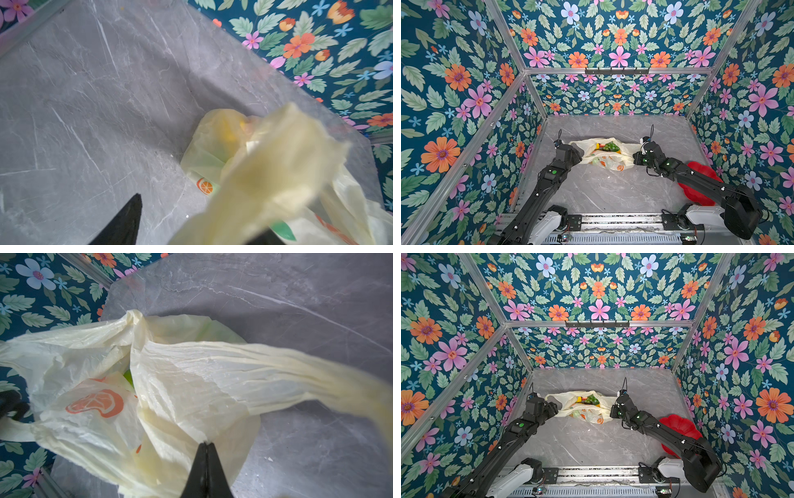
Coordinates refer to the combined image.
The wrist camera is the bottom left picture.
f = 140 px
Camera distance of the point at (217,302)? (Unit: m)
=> 0.302 metres
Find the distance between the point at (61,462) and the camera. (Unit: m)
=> 0.441 metres
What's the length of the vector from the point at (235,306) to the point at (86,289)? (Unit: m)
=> 0.685 metres
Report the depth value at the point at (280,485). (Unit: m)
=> 0.180 metres
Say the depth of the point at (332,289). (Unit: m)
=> 0.207 metres
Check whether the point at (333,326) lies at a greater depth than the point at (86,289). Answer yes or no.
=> No
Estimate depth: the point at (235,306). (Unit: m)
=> 0.279 metres
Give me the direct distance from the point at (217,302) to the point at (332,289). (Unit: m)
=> 0.191 metres
